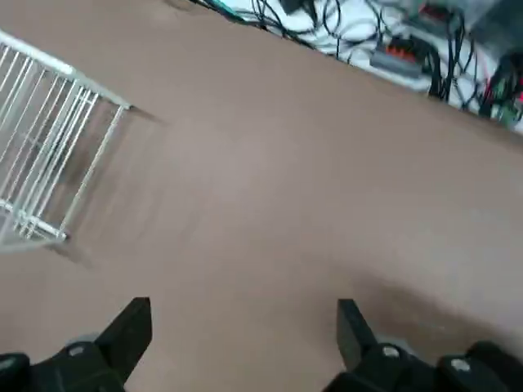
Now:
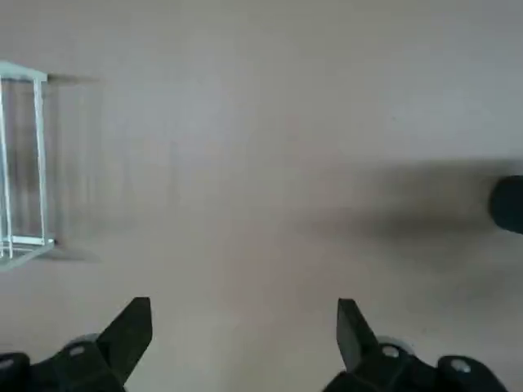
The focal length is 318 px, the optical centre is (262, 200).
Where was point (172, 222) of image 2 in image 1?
[173, 263]
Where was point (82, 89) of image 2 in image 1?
[152, 126]
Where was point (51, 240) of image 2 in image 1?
[64, 235]
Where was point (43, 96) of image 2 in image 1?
[120, 119]
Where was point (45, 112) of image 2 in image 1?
[114, 131]
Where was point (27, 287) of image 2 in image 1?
[21, 265]
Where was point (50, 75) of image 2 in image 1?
[132, 106]
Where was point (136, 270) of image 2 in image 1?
[122, 291]
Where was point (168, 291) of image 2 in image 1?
hidden
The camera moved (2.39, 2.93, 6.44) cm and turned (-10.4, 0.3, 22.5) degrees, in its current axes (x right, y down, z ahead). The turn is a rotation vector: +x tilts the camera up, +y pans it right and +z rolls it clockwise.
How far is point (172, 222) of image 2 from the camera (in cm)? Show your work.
In image 1: (173, 263)
Lens distortion: small
Corrected for the turn = (173, 263) rotated by (10.4, -0.3, -22.5) degrees = (193, 235)
Parallax in x = 193 − 172 = 21 px
Pixels from centre = 193 − 262 = -69 px
Depth = (focal length × move right − pixels from centre × move ahead) / parallax = (318 × 2.39 − (-69) × 6.44) / 21 = (760.02 − (-444.36)) / 21 = 1204.38 / 21 = 57.4 cm
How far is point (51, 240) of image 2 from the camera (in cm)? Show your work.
In image 1: (64, 235)
Lens distortion: small
Corrected for the turn = (64, 235) rotated by (10.4, -0.3, -22.5) degrees = (83, 250)
Parallax in x = 83 − 51 = 32 px
Pixels from centre = 83 − 262 = -179 px
Depth = (focal length × move right − pixels from centre × move ahead) / parallax = (318 × 2.39 − (-179) × 6.44) / 32 = (760.02 − (-1152.76)) / 32 = 1912.78 / 32 = 59.8 cm
